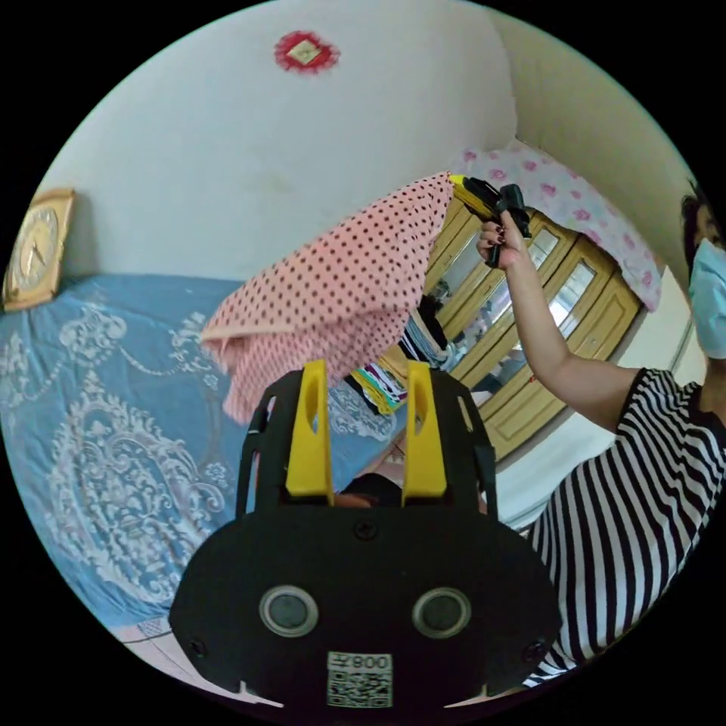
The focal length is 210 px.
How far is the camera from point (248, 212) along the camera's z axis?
0.67 meters

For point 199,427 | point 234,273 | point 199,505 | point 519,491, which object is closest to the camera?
point 199,505

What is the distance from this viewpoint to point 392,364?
29.98 inches

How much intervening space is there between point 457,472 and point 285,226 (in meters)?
1.15

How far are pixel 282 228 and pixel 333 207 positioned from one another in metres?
0.31

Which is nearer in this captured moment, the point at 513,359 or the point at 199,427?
the point at 199,427

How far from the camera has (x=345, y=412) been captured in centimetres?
68.6

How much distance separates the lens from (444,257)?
4.481ft

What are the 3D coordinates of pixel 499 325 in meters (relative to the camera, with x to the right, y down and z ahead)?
(0.937, -0.310, 1.304)

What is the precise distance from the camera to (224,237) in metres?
0.67

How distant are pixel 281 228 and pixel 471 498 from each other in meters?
1.16

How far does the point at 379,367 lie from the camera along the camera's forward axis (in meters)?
0.78

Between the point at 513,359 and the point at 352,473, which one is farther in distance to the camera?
the point at 513,359

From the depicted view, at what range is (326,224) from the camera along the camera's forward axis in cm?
100.4

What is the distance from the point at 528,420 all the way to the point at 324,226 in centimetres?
184.2

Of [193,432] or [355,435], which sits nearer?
[193,432]

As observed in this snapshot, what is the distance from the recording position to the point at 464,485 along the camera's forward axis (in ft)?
0.20

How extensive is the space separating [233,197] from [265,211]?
171 mm

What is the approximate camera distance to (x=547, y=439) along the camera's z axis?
1110mm

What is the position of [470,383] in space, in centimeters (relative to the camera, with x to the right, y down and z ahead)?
(77.5, 9.8, 146.2)

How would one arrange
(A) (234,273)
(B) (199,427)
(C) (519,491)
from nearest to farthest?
1. (B) (199,427)
2. (A) (234,273)
3. (C) (519,491)

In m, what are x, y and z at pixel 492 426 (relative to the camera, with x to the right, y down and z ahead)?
(0.949, 0.422, 1.396)

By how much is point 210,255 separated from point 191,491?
2.943 ft
